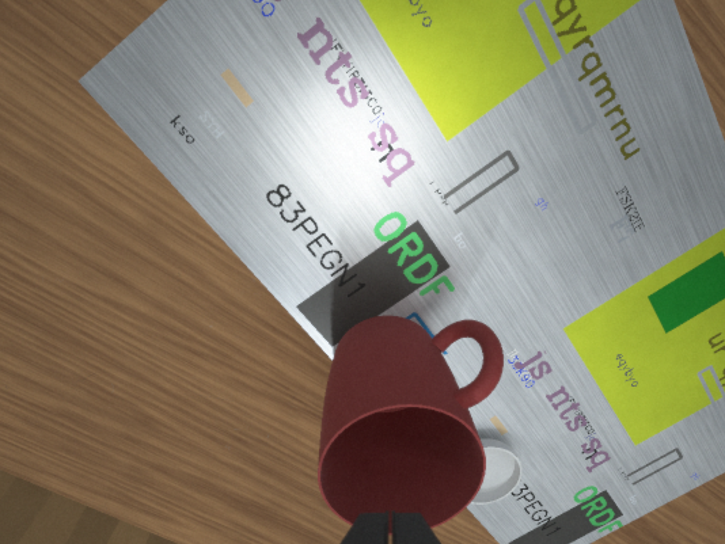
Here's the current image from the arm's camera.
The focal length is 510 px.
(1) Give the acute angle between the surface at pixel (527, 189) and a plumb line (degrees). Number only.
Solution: 90
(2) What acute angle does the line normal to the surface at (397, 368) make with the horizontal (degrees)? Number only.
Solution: 1
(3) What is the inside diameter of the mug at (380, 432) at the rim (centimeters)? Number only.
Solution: 7.5
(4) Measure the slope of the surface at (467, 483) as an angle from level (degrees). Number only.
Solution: 90
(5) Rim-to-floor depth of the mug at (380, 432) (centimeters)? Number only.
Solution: 9.3
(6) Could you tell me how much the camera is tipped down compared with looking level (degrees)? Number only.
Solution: 69
